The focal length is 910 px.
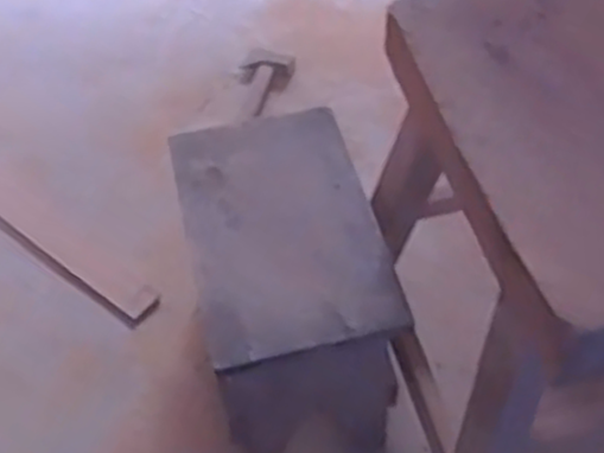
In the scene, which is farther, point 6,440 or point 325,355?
point 6,440

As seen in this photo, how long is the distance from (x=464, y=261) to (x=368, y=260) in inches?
10.91

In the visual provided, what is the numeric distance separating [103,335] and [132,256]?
123 mm

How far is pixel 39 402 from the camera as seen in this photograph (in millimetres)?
1297

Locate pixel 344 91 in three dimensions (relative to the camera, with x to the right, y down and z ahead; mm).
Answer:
(78, -247, 1668)

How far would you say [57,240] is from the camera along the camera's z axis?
1429 mm

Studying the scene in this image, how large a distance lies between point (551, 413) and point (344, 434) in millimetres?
283

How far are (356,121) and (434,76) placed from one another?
0.639 meters

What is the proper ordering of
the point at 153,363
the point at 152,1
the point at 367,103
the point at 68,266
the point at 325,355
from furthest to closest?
the point at 152,1 → the point at 367,103 → the point at 68,266 → the point at 153,363 → the point at 325,355

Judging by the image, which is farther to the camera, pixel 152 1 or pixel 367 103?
pixel 152 1

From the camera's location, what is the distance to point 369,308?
1.001 m

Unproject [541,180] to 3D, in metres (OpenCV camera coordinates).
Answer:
(0.221, -0.042, 0.843)

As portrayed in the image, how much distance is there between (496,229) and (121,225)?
2.444ft

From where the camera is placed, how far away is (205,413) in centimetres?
118.4

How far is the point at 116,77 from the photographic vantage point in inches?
68.58

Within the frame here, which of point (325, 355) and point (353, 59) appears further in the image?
point (353, 59)

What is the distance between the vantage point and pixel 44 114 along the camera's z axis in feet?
5.509

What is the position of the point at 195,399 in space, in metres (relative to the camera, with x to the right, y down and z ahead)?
(-0.139, 0.224, 1.203)

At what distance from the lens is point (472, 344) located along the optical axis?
1311 mm

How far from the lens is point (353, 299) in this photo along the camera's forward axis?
101.1 cm

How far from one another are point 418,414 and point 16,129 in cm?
93.9

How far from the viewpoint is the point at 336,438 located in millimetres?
1144

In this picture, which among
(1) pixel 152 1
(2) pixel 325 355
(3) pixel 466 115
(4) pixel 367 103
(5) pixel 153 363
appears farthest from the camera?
(1) pixel 152 1
